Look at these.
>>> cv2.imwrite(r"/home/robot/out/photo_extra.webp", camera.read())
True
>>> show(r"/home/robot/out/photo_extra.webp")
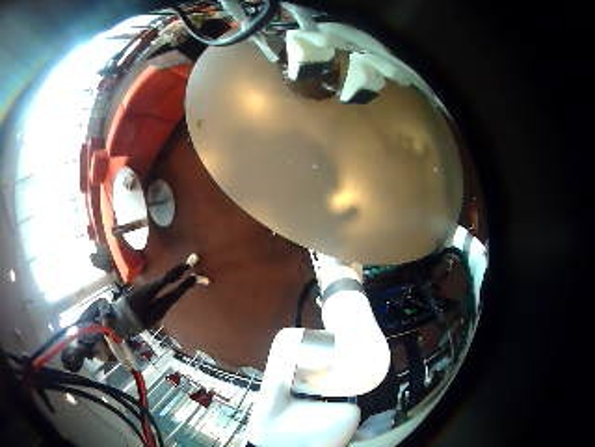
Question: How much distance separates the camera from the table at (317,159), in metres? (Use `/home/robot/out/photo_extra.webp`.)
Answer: 0.22

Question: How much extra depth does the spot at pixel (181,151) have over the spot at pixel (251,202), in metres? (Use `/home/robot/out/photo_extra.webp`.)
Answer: 0.87

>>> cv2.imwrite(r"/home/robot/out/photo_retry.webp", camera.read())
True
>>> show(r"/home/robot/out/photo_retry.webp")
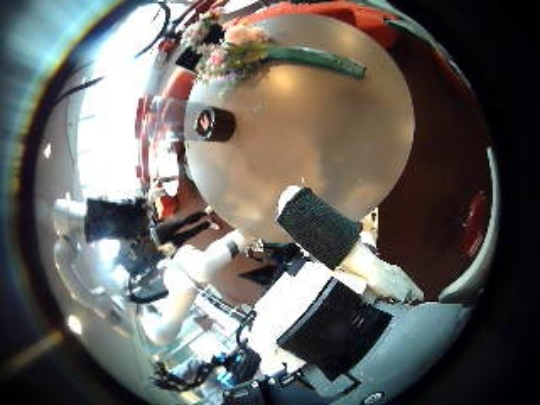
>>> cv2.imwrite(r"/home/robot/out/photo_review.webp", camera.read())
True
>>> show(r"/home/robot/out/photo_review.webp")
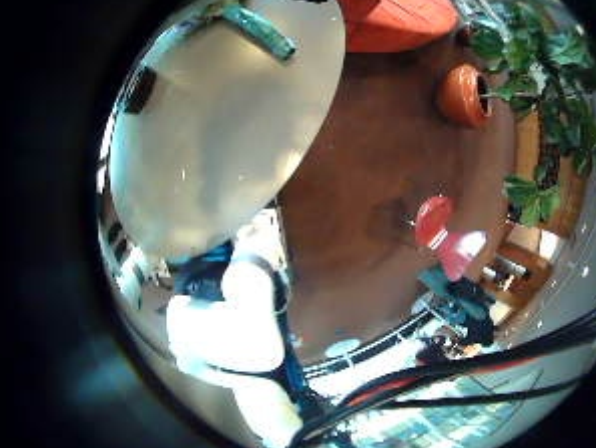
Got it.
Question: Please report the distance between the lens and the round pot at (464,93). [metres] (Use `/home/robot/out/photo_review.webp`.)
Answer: 0.36

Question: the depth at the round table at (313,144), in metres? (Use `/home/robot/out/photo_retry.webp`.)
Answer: 0.29

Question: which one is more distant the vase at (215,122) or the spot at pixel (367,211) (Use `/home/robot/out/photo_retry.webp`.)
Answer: vase at (215,122)

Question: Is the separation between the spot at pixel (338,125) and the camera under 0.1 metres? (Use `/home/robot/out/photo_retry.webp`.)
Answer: nope

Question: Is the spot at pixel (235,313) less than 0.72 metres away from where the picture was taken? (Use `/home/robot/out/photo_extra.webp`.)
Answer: nope

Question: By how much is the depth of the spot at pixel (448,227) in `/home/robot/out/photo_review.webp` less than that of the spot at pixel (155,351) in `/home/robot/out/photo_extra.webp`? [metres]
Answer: 1.95

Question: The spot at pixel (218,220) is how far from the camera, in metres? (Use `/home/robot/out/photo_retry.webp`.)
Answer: 1.89

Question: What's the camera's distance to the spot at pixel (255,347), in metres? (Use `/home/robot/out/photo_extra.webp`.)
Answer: 1.85

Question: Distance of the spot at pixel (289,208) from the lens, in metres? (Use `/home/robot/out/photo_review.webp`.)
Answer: 1.16

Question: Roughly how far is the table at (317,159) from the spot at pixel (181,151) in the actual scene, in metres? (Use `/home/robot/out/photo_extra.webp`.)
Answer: 1.48

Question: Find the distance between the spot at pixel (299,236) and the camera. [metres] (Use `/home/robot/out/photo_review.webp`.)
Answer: 1.25

